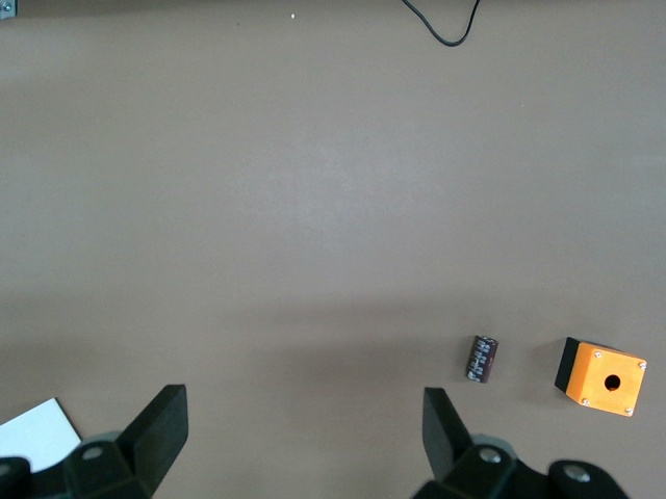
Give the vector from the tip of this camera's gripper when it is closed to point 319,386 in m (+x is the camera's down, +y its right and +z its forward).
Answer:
(0.141, -0.012, 0.434)

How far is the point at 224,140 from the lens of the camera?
585 millimetres

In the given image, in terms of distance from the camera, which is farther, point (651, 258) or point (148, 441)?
point (651, 258)

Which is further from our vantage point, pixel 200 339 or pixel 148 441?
pixel 200 339

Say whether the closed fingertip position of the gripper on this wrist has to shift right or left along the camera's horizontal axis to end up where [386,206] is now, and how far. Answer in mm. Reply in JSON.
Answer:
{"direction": "right", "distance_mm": 84}

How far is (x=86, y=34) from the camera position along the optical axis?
583 mm

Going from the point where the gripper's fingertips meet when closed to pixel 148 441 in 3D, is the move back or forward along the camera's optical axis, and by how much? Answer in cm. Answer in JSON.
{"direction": "back", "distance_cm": 4.5}

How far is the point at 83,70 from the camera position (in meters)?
0.586

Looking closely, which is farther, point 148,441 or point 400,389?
point 400,389

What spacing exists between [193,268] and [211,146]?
0.598 feet

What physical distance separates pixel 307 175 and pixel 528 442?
513mm

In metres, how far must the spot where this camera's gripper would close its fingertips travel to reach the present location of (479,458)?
0.077

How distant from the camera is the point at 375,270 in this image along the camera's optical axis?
23.18 inches

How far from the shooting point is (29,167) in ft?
1.950

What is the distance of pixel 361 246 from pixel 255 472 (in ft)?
1.241

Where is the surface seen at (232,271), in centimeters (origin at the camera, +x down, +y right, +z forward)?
(3.1, -15.2, 59.4)

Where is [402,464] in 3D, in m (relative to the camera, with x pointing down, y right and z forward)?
(0.320, 0.100, 0.600)

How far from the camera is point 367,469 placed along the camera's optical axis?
602mm

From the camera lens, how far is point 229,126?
584mm

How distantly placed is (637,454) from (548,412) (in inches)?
5.69

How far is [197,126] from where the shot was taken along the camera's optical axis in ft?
1.921

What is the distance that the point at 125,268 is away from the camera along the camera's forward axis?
1.961 ft

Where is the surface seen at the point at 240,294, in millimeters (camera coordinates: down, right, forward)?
(64, -140, 595)

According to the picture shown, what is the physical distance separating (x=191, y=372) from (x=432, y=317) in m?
0.368

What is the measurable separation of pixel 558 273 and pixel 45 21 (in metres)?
0.834
